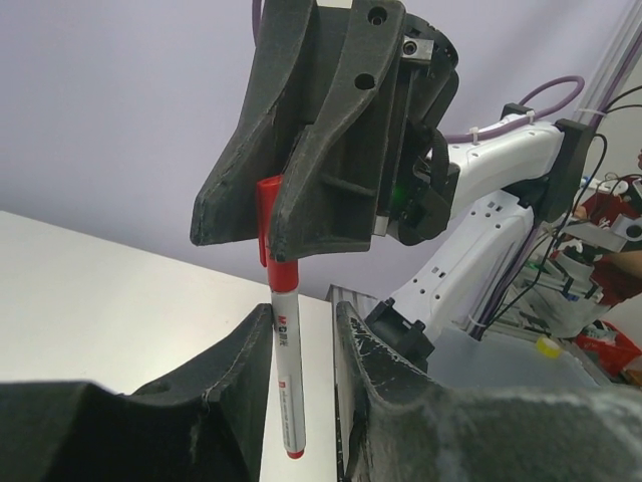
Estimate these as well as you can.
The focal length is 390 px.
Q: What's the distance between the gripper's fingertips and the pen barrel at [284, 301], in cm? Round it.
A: That's about 2 cm.
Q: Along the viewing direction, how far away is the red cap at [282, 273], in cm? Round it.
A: The depth is 13 cm.
